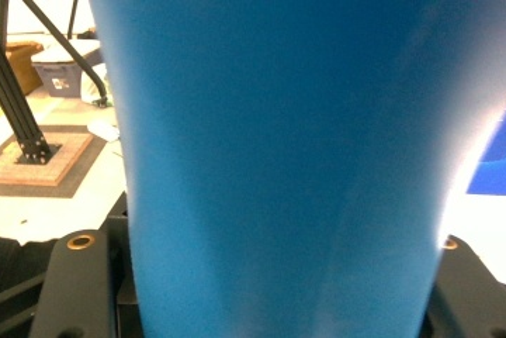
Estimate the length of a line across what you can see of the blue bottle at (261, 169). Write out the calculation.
True size ≈ 6.3 cm
Endpoints: (125, 169), (472, 169)
Size in pixels = 472 − 125 = 347 px
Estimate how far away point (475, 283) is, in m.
0.067
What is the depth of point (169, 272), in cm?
6.2
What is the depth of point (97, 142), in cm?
172.0
